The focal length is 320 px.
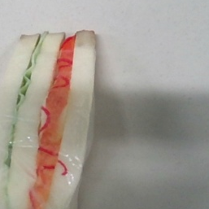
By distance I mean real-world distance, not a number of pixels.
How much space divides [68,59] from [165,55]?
58mm

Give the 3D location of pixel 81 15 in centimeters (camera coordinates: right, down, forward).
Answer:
(-1.4, -5.3, 19.1)

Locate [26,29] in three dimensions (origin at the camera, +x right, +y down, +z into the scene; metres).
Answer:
(-0.048, -0.046, 0.192)

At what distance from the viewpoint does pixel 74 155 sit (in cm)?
14.7

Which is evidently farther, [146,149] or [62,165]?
[146,149]

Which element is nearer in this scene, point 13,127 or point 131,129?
point 13,127

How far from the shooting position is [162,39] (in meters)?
0.195

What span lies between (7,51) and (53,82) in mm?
47

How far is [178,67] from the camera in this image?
198 millimetres

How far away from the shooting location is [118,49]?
196 millimetres

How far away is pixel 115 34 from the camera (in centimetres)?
19.4

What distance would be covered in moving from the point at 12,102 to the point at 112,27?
0.075 metres

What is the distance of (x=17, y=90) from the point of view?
6.60 inches

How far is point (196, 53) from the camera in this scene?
197mm

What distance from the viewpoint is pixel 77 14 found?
191 millimetres

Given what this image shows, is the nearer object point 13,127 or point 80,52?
point 13,127

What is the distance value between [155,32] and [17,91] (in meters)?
0.087
